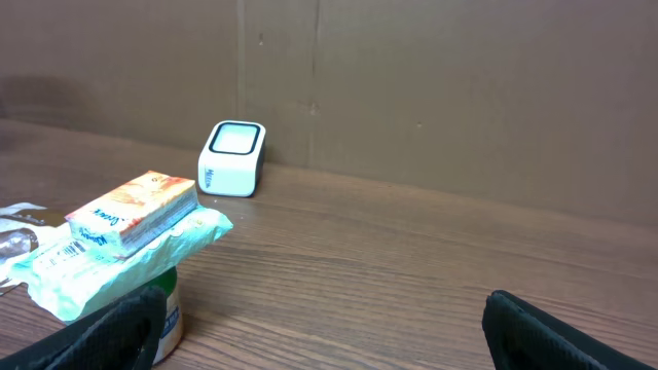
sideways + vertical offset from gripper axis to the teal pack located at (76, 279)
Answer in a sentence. The sideways and vertical offset from the gripper's axis to the teal pack located at (76, 279) is 15.5 centimeters to the left and 6.8 centimeters down.
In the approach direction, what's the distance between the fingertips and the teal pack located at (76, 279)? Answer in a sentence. Moving straight along its axis, the tool tip reaches the level of the teal pack located at (76, 279) after 8.9 centimeters.
